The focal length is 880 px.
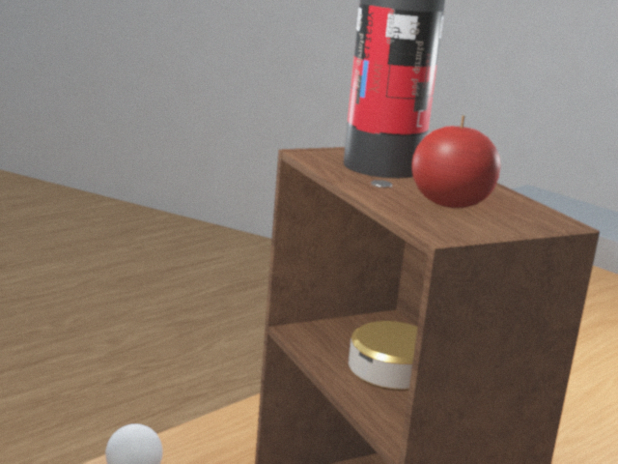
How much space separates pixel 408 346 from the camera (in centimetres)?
83.1

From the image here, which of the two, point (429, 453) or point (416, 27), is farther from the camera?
point (416, 27)

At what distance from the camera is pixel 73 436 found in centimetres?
228.5

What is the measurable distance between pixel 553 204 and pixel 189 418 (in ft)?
3.690

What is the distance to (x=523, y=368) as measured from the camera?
720mm

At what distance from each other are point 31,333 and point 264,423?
2014 millimetres

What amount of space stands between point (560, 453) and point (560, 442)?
0.028 metres

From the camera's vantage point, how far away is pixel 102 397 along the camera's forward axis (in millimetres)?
2474

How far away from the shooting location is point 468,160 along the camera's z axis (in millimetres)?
694

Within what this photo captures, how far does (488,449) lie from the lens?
0.734m

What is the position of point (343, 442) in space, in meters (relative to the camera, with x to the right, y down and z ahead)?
(0.040, 0.246, 1.027)

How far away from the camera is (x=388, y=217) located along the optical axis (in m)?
0.694

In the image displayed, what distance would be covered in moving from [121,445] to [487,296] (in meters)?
0.474

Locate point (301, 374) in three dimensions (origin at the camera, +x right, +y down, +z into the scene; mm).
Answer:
(-8, 157, 966)

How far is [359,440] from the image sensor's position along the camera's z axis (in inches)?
40.85

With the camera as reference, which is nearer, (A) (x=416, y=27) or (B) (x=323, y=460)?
(A) (x=416, y=27)

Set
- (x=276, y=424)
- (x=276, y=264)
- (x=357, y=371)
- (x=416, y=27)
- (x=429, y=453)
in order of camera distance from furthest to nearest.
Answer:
(x=276, y=424), (x=276, y=264), (x=357, y=371), (x=416, y=27), (x=429, y=453)
